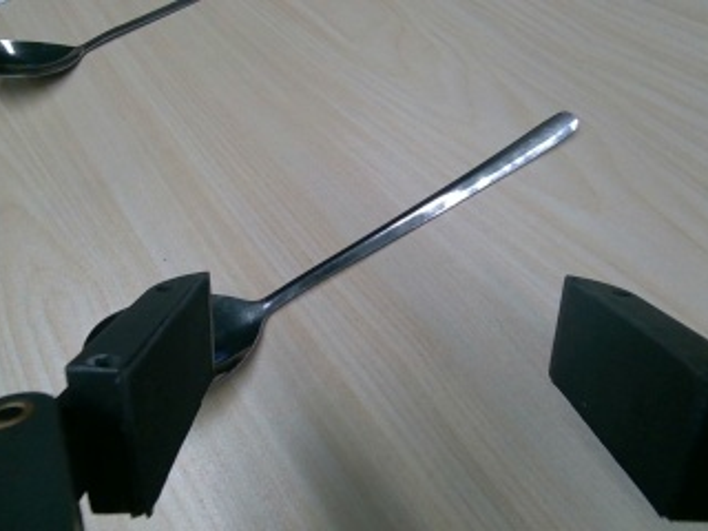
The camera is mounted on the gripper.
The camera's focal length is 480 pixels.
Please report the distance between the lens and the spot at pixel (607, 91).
around 19.2 centimetres

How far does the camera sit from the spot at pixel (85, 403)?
around 6.3 centimetres

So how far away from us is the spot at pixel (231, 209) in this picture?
around 17.7 centimetres

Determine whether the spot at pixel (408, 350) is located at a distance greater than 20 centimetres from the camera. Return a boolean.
false

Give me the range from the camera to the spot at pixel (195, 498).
around 13.0 centimetres

